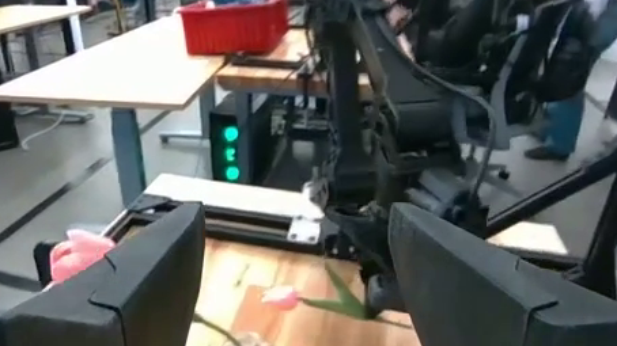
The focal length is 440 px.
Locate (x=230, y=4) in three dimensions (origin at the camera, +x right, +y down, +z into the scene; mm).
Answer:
(-359, -771, 1947)

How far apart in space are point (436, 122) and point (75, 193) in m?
2.606

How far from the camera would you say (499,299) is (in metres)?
0.070

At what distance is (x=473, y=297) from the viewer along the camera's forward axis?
3.00 inches

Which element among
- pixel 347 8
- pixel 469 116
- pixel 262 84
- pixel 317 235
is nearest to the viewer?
pixel 469 116

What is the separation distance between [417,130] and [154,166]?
261.6 centimetres

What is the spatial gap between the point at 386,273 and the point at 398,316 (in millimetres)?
166

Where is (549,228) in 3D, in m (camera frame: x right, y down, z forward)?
(0.412, 0.095, 0.807)

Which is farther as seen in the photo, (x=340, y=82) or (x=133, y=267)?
(x=340, y=82)

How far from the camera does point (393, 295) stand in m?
0.467

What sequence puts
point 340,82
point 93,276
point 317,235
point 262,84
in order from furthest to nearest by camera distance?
point 262,84 → point 317,235 → point 340,82 → point 93,276

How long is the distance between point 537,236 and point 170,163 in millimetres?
2463

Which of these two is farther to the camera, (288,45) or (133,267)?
(288,45)

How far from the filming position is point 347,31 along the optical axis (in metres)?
0.616

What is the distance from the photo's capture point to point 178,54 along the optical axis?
2.031 metres

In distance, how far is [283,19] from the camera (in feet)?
7.250

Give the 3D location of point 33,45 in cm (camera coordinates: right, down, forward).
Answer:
(-218.6, -101.2, 322.1)

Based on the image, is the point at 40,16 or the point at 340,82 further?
the point at 40,16

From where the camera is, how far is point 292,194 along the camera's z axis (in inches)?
34.52

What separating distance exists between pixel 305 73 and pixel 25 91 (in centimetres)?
104.5

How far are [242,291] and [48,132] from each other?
11.088 ft

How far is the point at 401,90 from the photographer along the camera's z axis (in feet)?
1.544

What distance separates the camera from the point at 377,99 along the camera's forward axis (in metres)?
0.482
